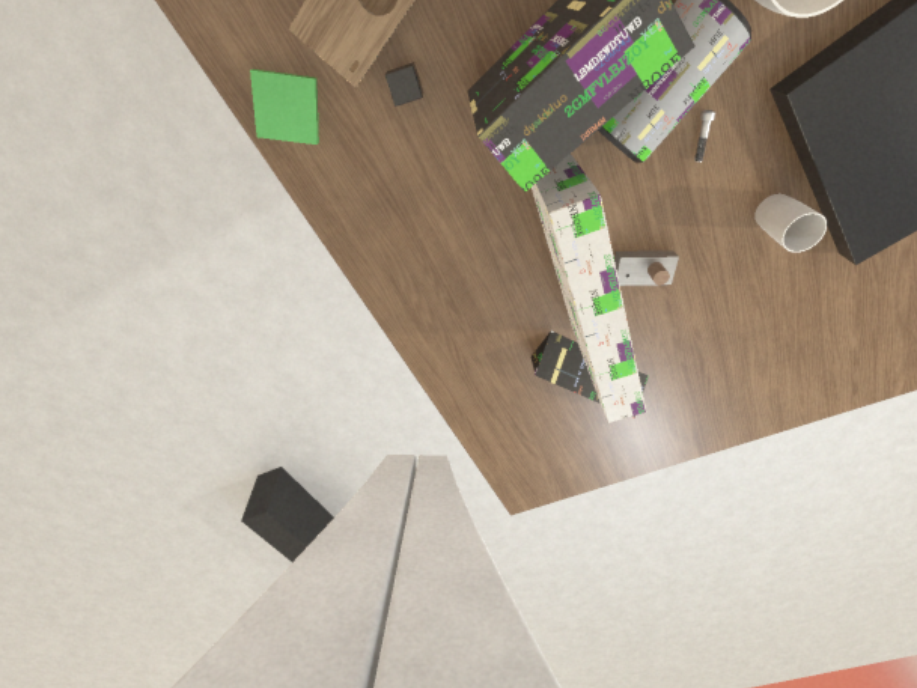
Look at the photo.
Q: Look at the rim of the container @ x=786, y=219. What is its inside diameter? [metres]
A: Roughly 0.038 m
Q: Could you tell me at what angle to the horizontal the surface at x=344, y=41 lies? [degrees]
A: Roughly 0 deg
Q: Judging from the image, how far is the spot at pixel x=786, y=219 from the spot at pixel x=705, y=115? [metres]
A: Roughly 0.128 m
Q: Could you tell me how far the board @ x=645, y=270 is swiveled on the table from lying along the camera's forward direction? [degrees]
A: Roughly 88 deg
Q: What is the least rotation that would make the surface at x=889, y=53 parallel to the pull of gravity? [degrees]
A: Roughly 90 deg
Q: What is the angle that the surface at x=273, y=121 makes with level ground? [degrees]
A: Roughly 0 deg
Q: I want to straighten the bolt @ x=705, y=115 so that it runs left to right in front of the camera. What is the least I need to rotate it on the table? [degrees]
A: Roughly 86 deg
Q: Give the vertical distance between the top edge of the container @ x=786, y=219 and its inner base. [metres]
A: Roughly 0.053 m
